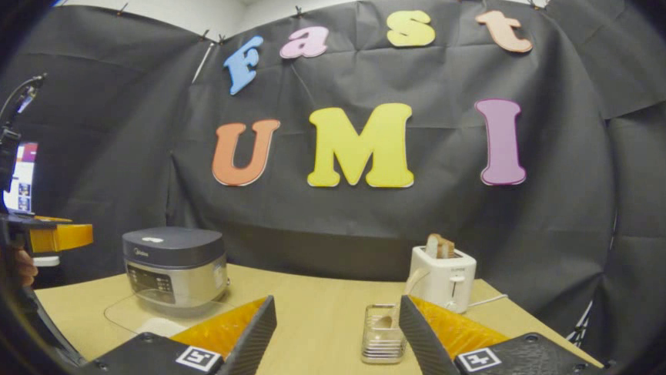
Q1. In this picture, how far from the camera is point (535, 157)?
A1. 59.8 centimetres

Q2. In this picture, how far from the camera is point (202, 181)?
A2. 106.6 centimetres

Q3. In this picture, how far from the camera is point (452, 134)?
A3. 71.6 centimetres

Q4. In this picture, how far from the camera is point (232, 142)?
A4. 106.7 centimetres

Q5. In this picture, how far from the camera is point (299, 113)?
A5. 95.4 centimetres

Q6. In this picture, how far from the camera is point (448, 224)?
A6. 70.1 centimetres

